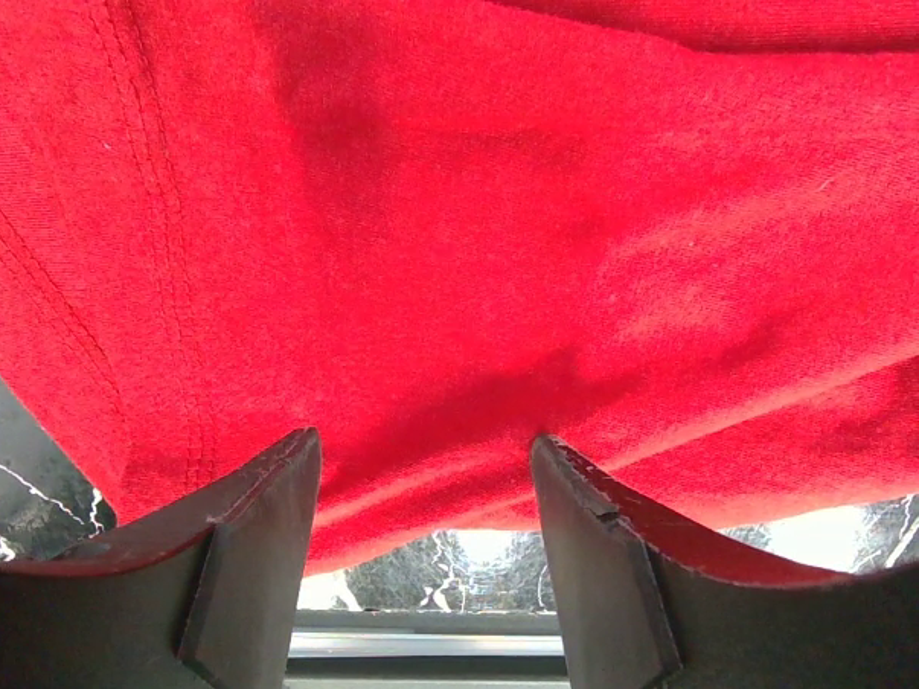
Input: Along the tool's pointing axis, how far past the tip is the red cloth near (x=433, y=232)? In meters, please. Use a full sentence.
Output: The along-axis distance from the fingertips to the red cloth near (x=433, y=232) works out to 0.031 meters.
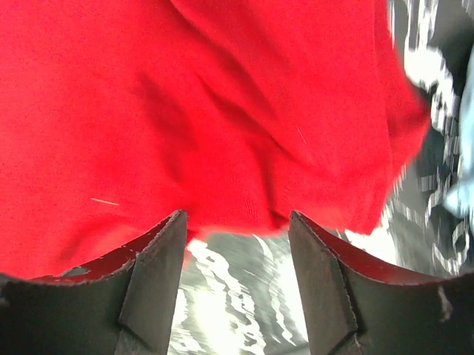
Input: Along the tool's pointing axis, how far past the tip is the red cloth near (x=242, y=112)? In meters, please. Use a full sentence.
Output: The along-axis distance from the fingertips to the red cloth near (x=242, y=112) works out to 0.090 meters.
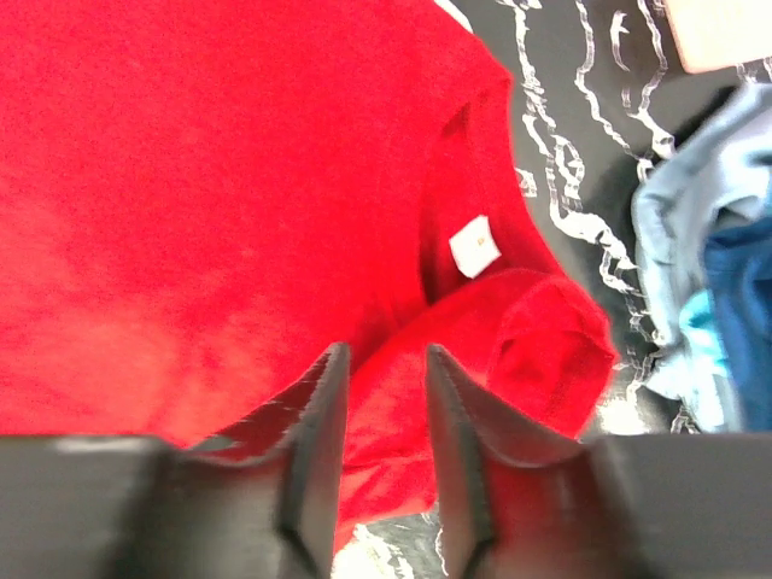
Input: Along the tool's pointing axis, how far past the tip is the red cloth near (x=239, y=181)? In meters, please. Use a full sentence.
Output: The along-axis distance from the fingertips to the red cloth near (x=239, y=181) works out to 0.110 meters.
